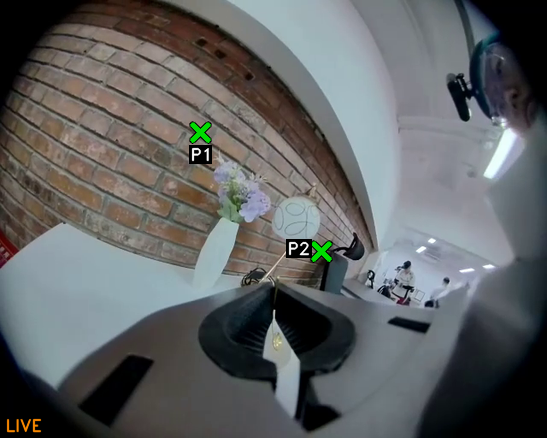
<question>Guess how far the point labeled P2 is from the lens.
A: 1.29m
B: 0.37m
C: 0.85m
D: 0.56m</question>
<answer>C</answer>
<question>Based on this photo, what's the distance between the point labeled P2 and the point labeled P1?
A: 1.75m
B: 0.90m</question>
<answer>B</answer>
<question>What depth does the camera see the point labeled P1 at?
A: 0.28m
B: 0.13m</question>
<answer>A</answer>
